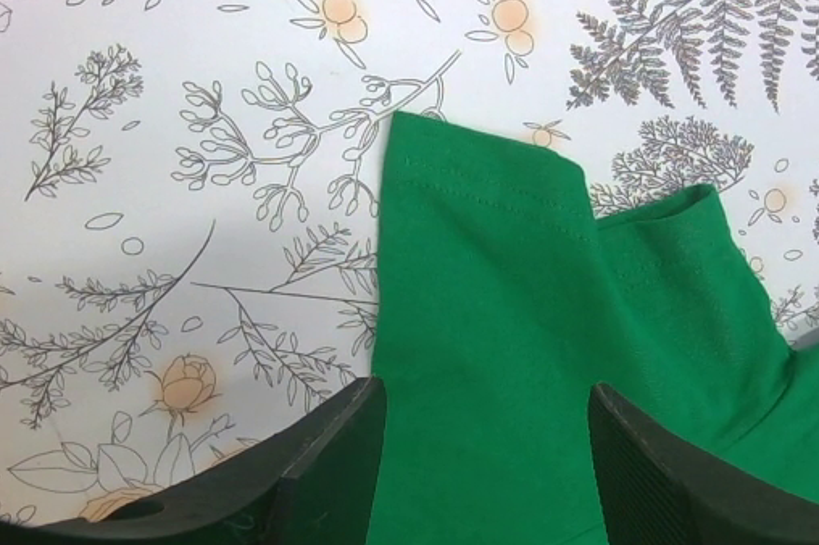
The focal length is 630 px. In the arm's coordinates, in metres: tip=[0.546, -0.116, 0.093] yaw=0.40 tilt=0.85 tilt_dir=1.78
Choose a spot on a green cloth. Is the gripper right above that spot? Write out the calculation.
Green cloth: at (519, 300)
Where the gripper would land: (439, 360)
Error right in the picture: about 0.027 m
Error up in the picture: about 0.021 m
Picture right, in the arm's axes = (cos(yaw), sin(yaw)) = (cos(0.40), sin(0.40)) = (0.921, 0.389)
Picture up, in the arm's axes = (-sin(yaw), cos(yaw)) = (-0.389, 0.921)
Move = error right * picture right + error up * picture up = 0.027 * (0.921, 0.389) + 0.021 * (-0.389, 0.921) = (0.017, 0.030) m
Target = tip + move = (0.546, -0.116) + (0.017, 0.030) = (0.563, -0.086) m
Distance to move = sqrt(0.017^2 + 0.030^2) = 0.034 m
Lined up (within 0.02 m)? 0.034 >= 0.02, so no
